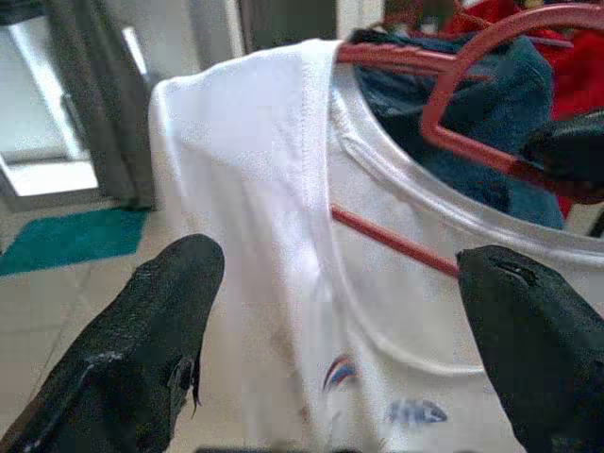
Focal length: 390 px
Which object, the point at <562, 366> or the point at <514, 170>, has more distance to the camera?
the point at <514, 170>

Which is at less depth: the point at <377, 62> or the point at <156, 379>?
the point at <156, 379>

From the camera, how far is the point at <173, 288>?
approx. 0.074 m

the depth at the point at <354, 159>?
approx. 0.233 m

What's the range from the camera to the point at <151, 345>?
approx. 0.065 m

